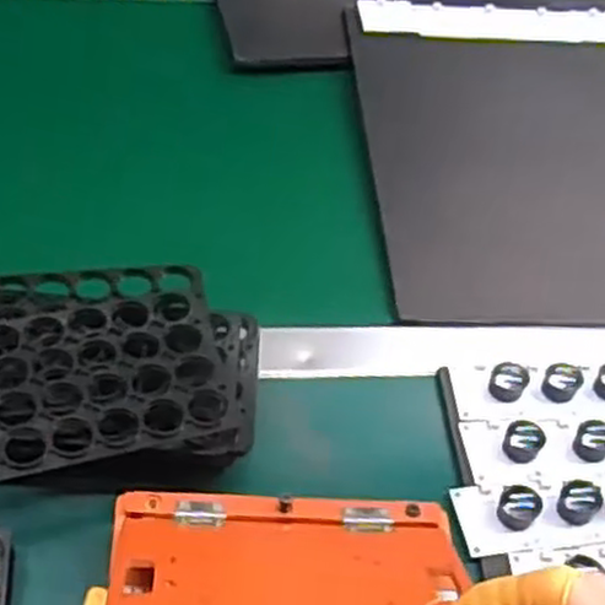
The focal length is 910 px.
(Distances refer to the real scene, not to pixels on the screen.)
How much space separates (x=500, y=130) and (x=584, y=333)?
8.81 inches

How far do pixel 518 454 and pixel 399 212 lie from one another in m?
0.218

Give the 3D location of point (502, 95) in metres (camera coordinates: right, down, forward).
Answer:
(0.162, -0.163, 0.795)

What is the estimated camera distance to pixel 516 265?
651mm

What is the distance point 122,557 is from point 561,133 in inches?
20.90

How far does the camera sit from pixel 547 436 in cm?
54.1

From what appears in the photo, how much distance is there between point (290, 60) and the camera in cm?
79.0

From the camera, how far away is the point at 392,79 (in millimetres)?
778

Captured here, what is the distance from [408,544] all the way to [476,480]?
0.099 meters

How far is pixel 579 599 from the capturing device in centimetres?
31.4

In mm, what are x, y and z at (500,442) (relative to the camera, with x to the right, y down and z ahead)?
(115, 83, 530)

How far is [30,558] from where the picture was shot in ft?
1.506

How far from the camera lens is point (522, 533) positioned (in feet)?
1.609

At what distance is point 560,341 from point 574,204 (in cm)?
15.8

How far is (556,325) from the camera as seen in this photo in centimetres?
61.2

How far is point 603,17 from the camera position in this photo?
864 millimetres

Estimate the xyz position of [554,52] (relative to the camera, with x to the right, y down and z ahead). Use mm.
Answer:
(212, -206, 838)
